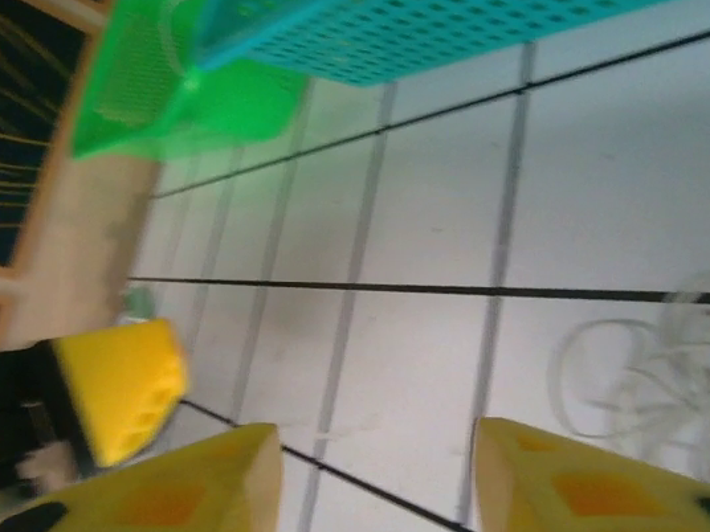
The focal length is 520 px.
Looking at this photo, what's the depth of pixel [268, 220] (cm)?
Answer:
40.3 cm
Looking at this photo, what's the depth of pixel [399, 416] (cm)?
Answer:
25.4 cm
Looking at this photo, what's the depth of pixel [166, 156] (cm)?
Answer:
59.5 cm
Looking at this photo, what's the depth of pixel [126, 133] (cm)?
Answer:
40.3 cm
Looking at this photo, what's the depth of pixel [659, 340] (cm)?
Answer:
17.6 cm
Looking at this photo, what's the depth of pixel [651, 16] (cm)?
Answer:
20.8 cm
